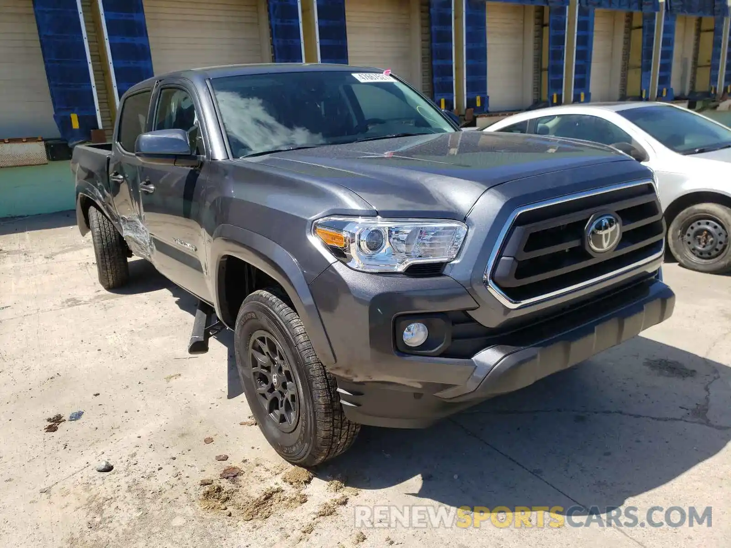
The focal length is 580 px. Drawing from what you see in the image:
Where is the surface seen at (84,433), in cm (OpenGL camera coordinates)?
(-159, -90, -326)

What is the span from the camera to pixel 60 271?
6.47 meters

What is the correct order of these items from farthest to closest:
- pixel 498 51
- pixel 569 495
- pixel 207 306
pixel 498 51
pixel 207 306
pixel 569 495

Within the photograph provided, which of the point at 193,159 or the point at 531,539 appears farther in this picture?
the point at 193,159

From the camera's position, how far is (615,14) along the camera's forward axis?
17828 millimetres

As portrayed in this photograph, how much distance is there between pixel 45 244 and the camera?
7.71 meters

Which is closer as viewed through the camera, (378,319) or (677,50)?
(378,319)

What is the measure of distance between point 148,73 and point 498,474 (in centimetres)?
933

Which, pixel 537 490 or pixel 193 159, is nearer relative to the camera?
pixel 537 490

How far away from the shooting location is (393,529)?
7.85ft

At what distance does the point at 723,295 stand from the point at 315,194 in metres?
3.96

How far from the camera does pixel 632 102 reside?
20.2 feet

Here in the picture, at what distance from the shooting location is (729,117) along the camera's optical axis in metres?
20.5

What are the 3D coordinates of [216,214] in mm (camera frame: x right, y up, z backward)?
(-764, 303, -2953)

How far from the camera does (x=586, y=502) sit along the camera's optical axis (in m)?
2.47

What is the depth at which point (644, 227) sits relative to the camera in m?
2.74

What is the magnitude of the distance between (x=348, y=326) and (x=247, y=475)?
1115 millimetres

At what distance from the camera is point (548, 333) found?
7.67ft

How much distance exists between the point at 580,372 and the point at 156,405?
2609 millimetres

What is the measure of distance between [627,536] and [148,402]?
2.70m

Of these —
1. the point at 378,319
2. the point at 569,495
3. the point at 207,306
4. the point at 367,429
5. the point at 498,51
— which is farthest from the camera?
the point at 498,51

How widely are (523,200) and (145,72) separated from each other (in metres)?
9.24

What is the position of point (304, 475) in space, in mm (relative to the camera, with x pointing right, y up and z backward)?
(-292, -963, -2760)
